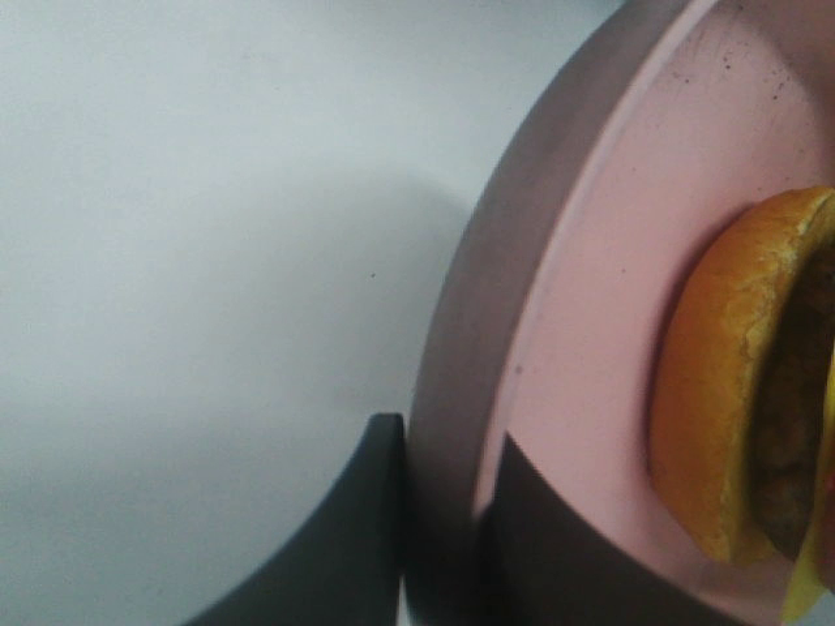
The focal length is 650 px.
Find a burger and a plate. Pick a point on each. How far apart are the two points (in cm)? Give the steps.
Burger: pixel (731, 406), depth ≈ 14.5 cm
Plate: pixel (587, 300), depth ≈ 13.7 cm
Offset across the image ≈ 4.1 cm
Depth offset = 14.5 - 13.7 = 0.8 cm
Straight-line distance = √(offset across the image² + depth offset²) = √(4.1² + 0.8²) = 4.2 cm
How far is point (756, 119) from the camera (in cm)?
15.2
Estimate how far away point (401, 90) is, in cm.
28.0
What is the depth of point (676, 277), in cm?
15.7
